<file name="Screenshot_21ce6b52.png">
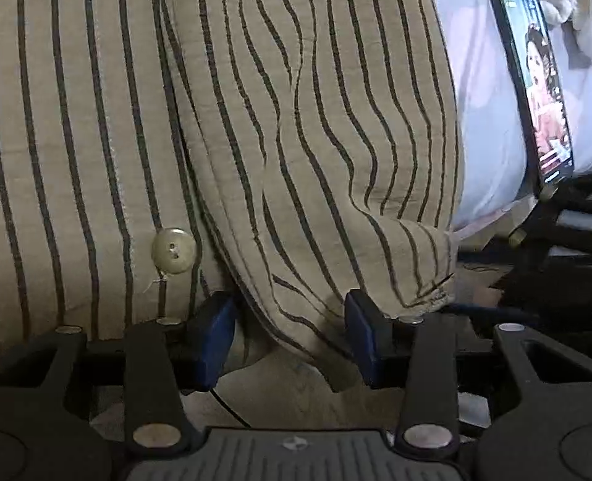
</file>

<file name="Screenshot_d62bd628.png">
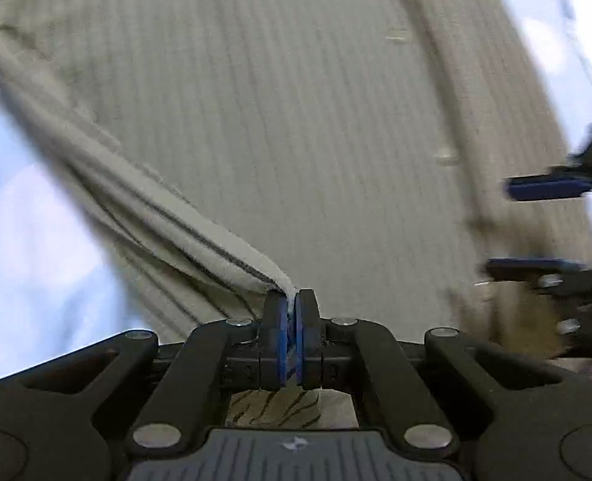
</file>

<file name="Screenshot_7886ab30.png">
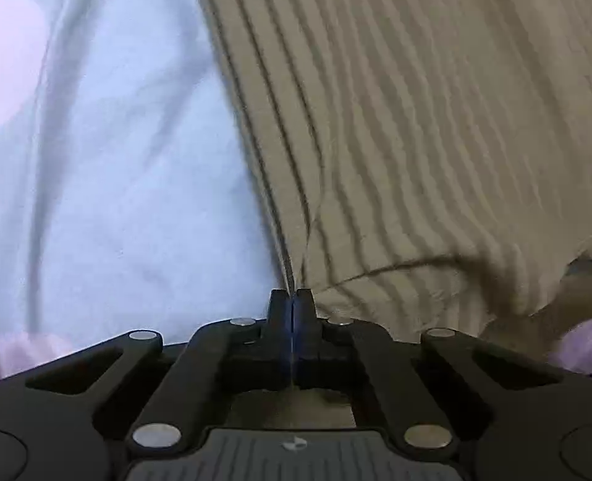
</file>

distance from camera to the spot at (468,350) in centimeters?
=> 8.7 centimetres.
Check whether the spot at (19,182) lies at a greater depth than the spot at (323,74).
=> Nope.
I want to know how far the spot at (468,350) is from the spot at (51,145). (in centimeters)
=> 15.9 centimetres.
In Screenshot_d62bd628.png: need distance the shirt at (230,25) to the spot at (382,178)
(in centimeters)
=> 13.7 centimetres.
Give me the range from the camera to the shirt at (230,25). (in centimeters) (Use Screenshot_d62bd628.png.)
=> 26.5 centimetres.
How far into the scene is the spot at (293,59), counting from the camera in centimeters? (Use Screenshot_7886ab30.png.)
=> 17.7 centimetres.
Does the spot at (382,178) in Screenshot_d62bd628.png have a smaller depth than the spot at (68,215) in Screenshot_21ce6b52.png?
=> Nope.
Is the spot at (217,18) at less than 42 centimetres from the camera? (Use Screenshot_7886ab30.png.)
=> Yep.
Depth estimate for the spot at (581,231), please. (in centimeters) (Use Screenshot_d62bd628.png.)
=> 35.2 centimetres.
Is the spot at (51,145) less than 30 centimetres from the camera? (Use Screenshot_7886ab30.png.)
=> Yep.
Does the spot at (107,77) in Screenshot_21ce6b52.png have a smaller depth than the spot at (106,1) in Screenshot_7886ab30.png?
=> Yep.
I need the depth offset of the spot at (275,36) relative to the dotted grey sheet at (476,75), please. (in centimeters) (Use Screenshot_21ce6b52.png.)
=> -8.7 centimetres.
